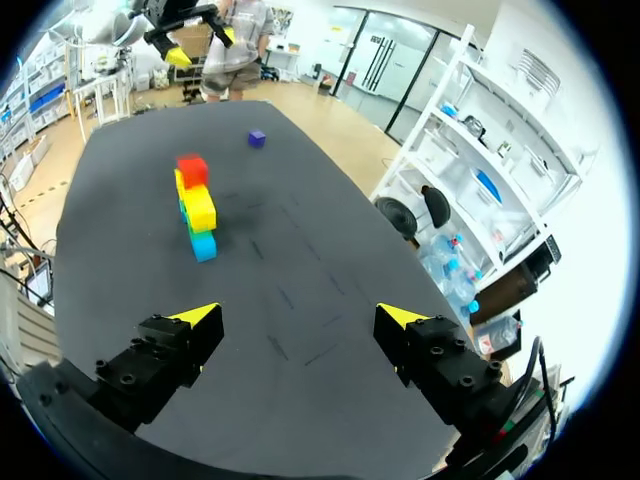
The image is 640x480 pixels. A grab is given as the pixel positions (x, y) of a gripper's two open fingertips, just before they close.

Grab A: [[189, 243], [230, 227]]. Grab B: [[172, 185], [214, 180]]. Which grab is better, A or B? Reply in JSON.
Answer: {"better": "B", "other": "off_balance"}

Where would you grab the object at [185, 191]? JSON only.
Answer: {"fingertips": [[175, 196], [215, 184]]}

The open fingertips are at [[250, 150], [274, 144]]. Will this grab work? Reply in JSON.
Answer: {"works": false, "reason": "misses"}

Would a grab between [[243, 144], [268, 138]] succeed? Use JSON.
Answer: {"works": true}

